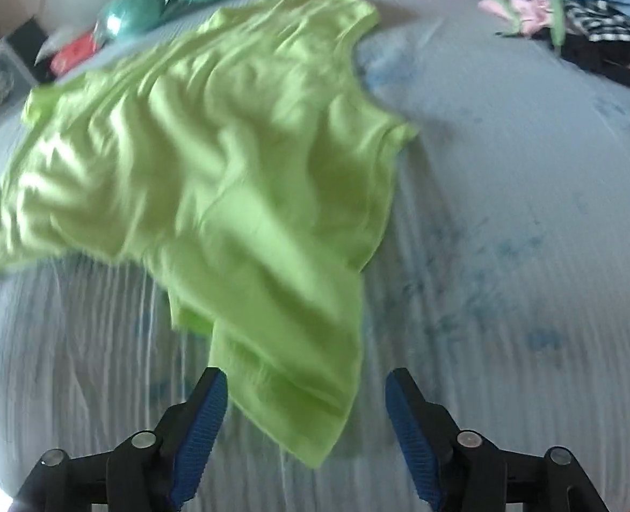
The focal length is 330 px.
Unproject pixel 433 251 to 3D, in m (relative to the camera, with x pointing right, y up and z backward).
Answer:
(0.063, 0.003, -0.168)

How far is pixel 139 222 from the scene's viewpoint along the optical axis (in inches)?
8.22

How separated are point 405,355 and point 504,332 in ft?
0.174

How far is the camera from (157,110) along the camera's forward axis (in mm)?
267

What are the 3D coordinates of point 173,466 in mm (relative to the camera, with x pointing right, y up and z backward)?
(-34, -49, -62)

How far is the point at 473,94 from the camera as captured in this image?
225mm

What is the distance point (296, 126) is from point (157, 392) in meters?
0.189

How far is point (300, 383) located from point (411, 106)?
0.207m

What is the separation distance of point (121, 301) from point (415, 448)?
0.192 m

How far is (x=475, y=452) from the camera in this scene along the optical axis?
63 mm

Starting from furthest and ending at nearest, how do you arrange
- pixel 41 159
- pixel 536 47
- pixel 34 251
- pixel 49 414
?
pixel 41 159, pixel 536 47, pixel 34 251, pixel 49 414

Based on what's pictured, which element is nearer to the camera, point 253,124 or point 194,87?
point 253,124

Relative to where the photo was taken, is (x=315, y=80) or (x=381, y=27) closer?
(x=315, y=80)

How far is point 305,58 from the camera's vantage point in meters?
0.264

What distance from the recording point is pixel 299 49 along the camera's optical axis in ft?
0.893

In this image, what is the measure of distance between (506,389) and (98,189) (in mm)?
325

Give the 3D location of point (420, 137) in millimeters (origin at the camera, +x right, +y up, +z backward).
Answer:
(72, 82, -208)

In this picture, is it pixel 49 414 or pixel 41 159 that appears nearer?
pixel 49 414

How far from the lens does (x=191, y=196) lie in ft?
0.687

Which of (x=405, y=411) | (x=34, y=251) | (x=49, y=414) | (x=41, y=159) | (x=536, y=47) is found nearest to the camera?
(x=405, y=411)

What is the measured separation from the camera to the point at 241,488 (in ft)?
0.412

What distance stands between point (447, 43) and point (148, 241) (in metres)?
0.331

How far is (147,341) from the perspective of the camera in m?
0.171
